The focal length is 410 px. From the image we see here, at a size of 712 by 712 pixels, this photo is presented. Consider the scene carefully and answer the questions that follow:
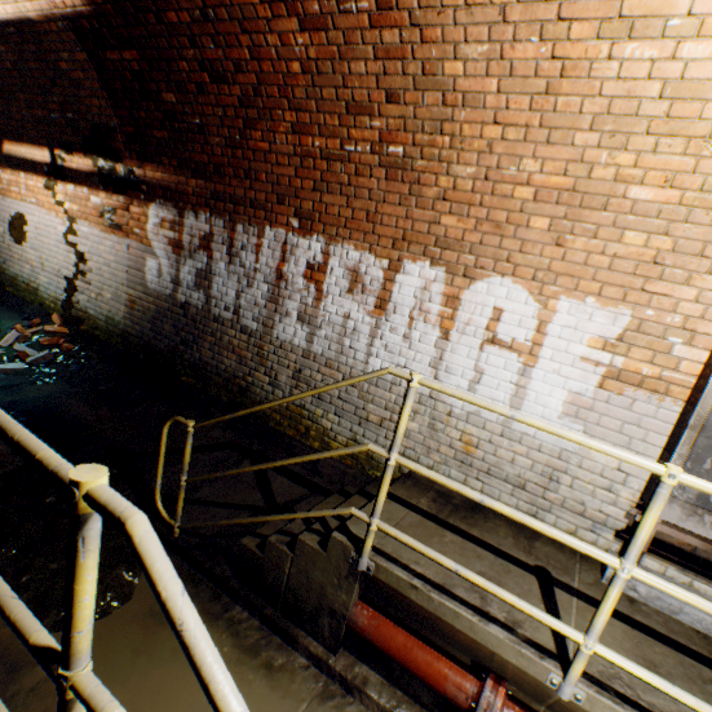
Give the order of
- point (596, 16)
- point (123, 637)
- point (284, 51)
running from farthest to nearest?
point (284, 51) → point (123, 637) → point (596, 16)

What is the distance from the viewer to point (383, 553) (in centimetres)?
267

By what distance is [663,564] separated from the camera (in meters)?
2.98

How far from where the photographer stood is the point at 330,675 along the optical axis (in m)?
2.76

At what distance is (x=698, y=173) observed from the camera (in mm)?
2511

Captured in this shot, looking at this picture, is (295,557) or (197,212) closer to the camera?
(295,557)

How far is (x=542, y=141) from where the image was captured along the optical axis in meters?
2.87

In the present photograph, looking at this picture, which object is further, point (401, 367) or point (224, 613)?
point (401, 367)

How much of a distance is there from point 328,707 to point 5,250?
9.08m

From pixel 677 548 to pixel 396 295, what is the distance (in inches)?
115

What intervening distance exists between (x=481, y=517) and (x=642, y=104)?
3.03 m

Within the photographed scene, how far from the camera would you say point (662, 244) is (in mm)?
2752

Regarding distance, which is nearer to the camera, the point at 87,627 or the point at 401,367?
the point at 87,627

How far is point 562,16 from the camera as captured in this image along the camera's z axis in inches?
94.7

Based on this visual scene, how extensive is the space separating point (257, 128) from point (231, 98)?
355 mm

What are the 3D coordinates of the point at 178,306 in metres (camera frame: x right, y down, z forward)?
(-2.30, -0.63, 5.44)

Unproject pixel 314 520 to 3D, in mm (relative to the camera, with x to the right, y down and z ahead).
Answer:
(-344, 1371, 3381)

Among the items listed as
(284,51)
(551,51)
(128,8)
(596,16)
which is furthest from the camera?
(128,8)

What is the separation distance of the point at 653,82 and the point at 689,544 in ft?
9.94

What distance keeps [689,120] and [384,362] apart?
105 inches

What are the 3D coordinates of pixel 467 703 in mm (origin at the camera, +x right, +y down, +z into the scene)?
(659, 2064, 2351)

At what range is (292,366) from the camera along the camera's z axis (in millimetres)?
4579

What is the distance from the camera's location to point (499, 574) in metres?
2.73
